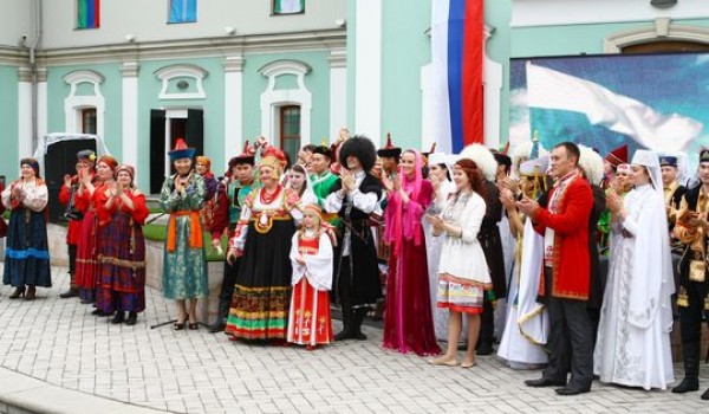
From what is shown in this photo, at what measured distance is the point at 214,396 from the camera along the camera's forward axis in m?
7.21

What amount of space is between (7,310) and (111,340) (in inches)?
93.3

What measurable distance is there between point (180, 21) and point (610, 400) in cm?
1777

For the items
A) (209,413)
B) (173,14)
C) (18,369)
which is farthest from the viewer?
(173,14)

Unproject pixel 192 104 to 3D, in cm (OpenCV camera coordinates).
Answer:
(-372, -234, 2289)

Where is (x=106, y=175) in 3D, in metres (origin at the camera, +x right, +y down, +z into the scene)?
(-2.56, -0.32, 10.35)

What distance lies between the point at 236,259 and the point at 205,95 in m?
13.8

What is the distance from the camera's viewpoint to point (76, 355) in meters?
8.69

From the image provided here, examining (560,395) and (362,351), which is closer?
(560,395)

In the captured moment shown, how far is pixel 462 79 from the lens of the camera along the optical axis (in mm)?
16422

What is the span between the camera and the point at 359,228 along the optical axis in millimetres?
9445

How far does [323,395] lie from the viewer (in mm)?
7246

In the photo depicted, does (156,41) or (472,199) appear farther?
(156,41)

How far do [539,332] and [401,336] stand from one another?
4.60ft

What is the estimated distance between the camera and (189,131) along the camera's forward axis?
22562mm

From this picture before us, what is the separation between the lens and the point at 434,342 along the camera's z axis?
8.87 meters

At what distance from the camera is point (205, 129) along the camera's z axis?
22766 millimetres

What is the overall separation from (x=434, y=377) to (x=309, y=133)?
14.2 meters

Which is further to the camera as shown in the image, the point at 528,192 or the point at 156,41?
the point at 156,41

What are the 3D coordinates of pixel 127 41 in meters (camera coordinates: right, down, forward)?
(-5.36, -3.88, 23.58)

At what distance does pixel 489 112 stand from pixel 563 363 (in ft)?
30.8

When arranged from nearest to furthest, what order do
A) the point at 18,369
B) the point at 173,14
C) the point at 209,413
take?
the point at 209,413, the point at 18,369, the point at 173,14

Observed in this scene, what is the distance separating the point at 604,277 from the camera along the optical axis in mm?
7879
